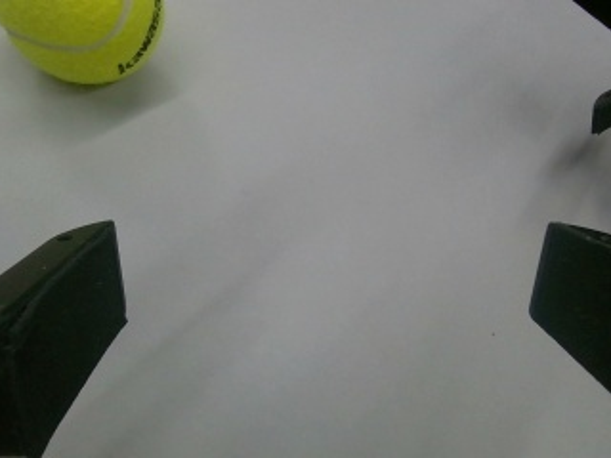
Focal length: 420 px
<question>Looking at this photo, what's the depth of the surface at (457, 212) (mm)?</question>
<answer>roughly 236 mm</answer>
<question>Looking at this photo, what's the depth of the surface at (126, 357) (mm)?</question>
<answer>roughly 149 mm</answer>
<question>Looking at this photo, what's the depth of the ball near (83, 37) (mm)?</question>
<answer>roughly 149 mm</answer>
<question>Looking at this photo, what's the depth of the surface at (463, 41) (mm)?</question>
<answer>roughly 309 mm</answer>
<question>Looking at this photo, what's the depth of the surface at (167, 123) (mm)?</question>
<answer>roughly 196 mm</answer>
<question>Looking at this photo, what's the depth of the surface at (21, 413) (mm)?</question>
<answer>roughly 58 mm</answer>
